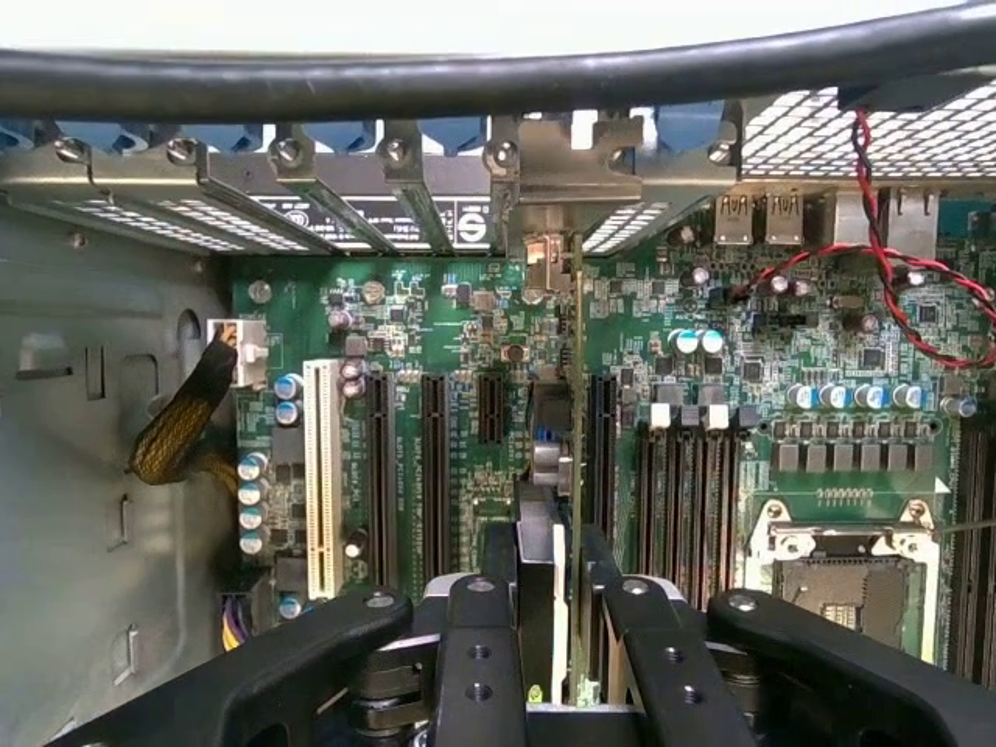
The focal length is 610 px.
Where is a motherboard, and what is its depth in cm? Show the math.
Pixel: (772, 439)
Edge pixels: (236, 400), (960, 445)
Size in pixels = √((960 − 236)² + (445 − 400)²) = 725 px
True size ≈ 27.5 cm
Depth = focal length × true size ÷ size in pixels = 610 × 27.5 ÷ 725 = 23.1 cm
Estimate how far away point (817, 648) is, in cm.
9.0
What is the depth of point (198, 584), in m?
0.215
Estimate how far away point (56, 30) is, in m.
0.070
